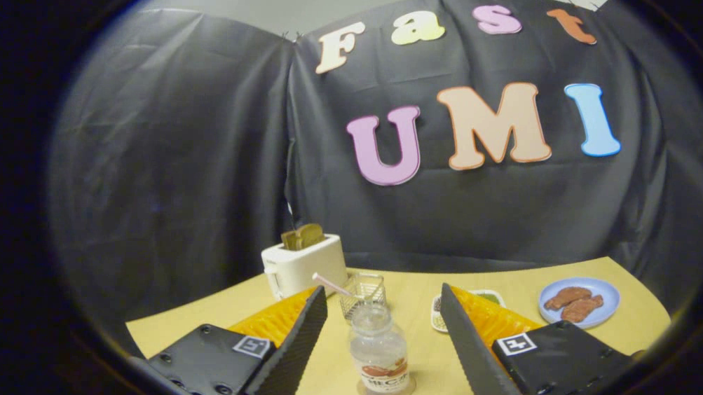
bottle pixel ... (x=379, y=353)
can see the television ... False.
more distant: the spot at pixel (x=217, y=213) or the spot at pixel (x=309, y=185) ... The spot at pixel (x=309, y=185).
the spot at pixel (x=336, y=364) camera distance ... 28.2cm.
